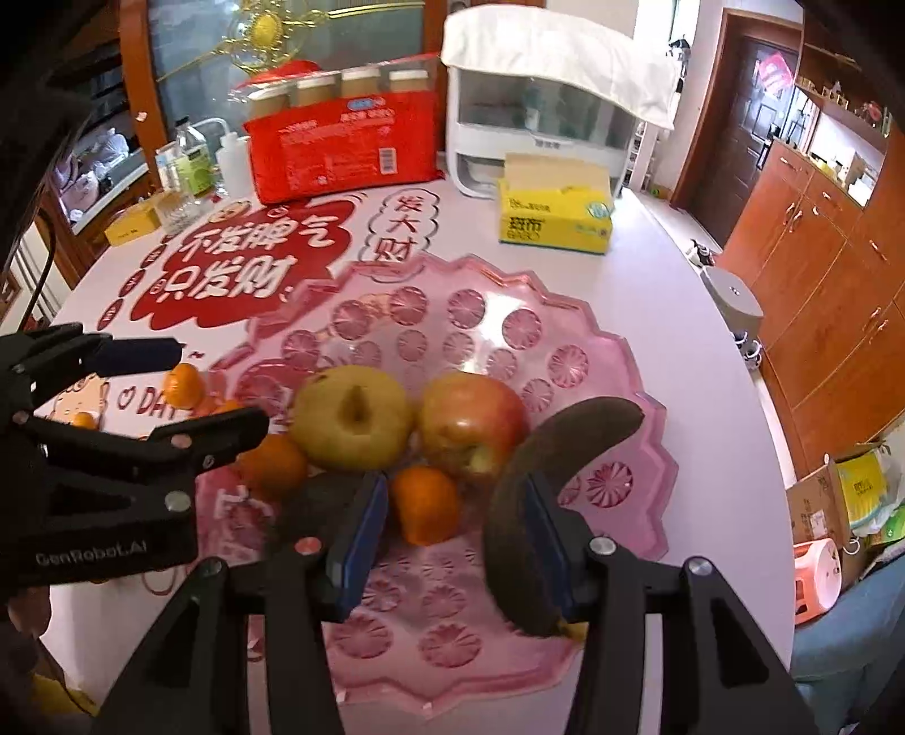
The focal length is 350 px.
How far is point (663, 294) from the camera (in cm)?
34.4
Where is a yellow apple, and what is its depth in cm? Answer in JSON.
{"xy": [354, 419], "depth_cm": 18.0}
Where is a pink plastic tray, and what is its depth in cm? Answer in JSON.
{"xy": [453, 317], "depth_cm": 25.0}
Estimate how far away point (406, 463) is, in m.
0.195
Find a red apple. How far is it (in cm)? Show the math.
Position in the image: (473, 422)
Edges: (441, 469), (493, 379)
Apparent span = √((493 − 441)² + (469 − 379)²) = 104 px
Real span ≈ 5.6 cm
Distance from the camera = focal length × real span / apparent span = 350 × 5.6 / 104 = 18.8 cm
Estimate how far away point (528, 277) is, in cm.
23.1
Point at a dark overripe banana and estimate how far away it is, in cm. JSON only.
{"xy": [507, 528], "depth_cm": 14.4}
